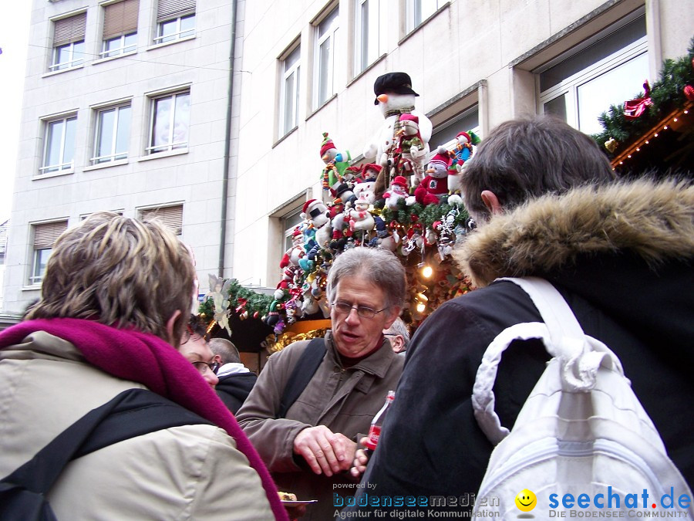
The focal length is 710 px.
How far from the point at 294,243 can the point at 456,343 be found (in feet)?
19.5

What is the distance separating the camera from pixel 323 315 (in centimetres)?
800

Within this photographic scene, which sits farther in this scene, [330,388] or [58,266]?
[330,388]

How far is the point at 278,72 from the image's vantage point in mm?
13828

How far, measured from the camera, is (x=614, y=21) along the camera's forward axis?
620 cm

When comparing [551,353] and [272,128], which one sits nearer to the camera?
[551,353]

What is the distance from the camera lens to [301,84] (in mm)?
12438

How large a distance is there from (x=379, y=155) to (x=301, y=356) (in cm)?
312

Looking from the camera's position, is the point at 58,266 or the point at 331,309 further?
the point at 331,309

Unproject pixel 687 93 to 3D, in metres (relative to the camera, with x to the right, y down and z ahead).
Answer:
(1.51, -0.74, 3.17)

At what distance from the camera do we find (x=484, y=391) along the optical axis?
1260 millimetres

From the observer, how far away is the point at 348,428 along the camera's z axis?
2.59 m

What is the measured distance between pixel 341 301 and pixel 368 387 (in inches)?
15.5

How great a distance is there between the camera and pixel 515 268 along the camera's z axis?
1442 mm

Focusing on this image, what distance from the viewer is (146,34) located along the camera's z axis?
60.5 feet

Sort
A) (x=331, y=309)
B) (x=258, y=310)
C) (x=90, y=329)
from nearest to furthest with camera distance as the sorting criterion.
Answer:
(x=90, y=329), (x=331, y=309), (x=258, y=310)

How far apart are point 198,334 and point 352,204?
2.51 meters

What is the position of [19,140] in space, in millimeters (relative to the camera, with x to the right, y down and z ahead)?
(-9119, -3351, 19875)

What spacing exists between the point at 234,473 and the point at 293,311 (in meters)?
6.02

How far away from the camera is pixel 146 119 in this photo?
17.9 m

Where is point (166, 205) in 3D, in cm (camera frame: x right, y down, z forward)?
(-422, -128, 1673)

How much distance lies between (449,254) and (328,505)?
2479 millimetres

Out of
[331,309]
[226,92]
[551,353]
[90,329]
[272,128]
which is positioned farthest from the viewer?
[226,92]
